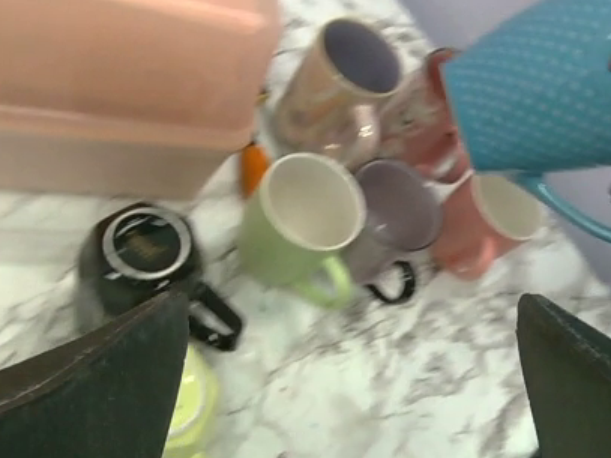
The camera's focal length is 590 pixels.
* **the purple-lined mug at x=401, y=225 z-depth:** 0.534 m.
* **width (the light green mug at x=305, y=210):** 0.086 m.
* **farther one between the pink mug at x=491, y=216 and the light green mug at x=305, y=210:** The pink mug.
